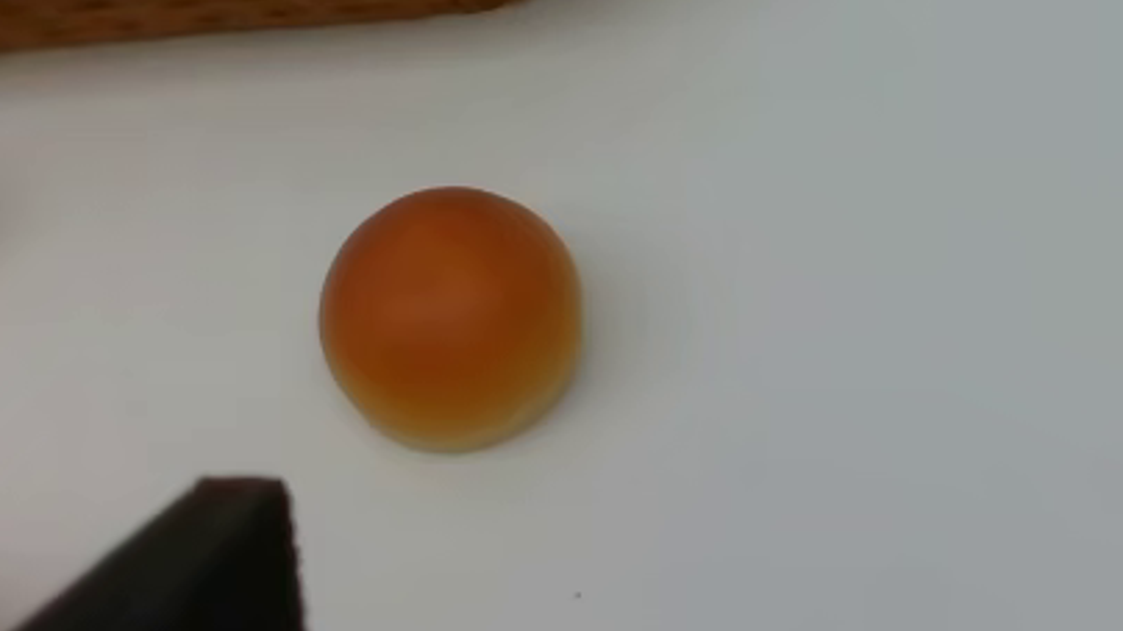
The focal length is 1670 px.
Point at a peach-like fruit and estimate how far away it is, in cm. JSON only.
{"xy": [451, 318], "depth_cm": 41.1}
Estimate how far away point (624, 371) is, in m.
0.456
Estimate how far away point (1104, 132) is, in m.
0.512
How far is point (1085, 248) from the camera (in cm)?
48.1
